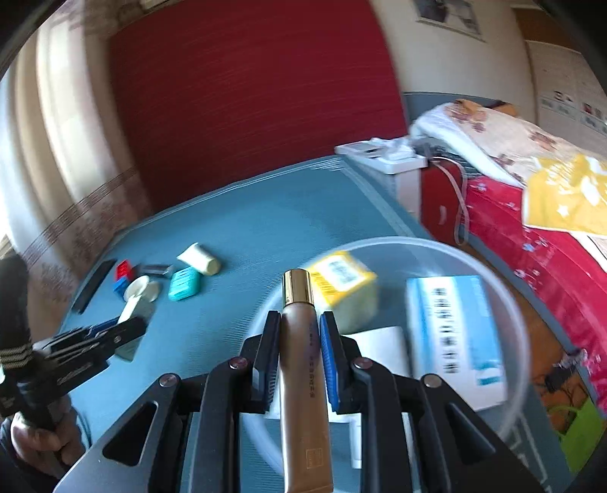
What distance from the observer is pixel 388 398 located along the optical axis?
5.7 cm

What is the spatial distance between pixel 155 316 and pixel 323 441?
0.29 meters

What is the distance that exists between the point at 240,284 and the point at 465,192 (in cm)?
121.6

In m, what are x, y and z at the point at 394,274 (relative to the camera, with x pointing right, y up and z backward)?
(0.097, -0.015, -0.222)

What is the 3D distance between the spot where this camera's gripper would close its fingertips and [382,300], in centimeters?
11.3

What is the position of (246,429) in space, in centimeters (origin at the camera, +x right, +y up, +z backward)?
(-4.1, -13.5, -14.7)

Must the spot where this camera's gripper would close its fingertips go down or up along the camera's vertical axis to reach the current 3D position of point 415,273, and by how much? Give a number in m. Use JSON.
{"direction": "up", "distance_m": 0.023}

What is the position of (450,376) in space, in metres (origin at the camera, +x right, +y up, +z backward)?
(0.097, -0.074, -0.112)

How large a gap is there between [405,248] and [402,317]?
0.07 meters

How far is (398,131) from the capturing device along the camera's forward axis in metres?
1.29

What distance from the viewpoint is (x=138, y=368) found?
0.692ft

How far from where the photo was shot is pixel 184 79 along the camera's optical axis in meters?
0.86

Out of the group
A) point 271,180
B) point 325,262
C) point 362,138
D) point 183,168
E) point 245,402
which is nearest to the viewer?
point 245,402

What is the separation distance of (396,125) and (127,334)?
65.64 inches

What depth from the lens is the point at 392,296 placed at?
20.9cm

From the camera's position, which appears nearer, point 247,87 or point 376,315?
point 376,315

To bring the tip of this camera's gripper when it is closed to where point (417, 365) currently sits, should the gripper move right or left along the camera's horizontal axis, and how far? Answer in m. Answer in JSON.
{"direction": "right", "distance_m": 0.078}

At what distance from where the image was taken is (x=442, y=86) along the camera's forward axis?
4.199 feet

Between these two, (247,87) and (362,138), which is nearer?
(247,87)

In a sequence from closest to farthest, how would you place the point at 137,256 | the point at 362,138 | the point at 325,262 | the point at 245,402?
the point at 245,402, the point at 325,262, the point at 137,256, the point at 362,138

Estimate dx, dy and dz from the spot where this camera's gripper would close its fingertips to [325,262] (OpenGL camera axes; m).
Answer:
(0.021, 0.034, -0.061)

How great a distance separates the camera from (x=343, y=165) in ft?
1.68

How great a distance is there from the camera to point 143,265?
0.39m

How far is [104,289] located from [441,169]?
1.24 meters

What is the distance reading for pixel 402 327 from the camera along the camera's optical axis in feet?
0.60

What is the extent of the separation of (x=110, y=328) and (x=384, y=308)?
0.24m

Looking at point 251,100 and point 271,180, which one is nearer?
point 271,180
